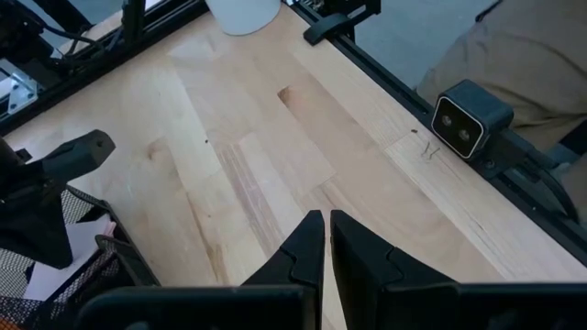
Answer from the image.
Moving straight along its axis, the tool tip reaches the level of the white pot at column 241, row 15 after 33.9 centimeters.
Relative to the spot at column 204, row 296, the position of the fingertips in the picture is higher.
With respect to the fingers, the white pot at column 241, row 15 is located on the left.
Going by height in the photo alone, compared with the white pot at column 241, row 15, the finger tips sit lower.
